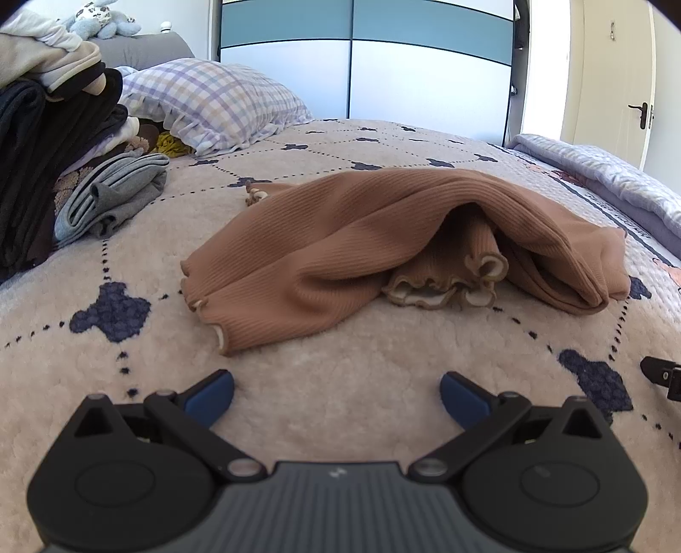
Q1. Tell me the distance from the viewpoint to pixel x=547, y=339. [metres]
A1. 0.165 m

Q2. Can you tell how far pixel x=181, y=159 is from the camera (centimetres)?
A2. 59.4 cm

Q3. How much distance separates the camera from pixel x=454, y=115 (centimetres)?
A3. 141.1 cm

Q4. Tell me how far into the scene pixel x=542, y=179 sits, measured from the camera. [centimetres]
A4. 61.5 cm

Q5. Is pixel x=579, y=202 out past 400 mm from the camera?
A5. yes

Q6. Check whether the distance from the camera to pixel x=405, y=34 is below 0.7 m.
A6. no

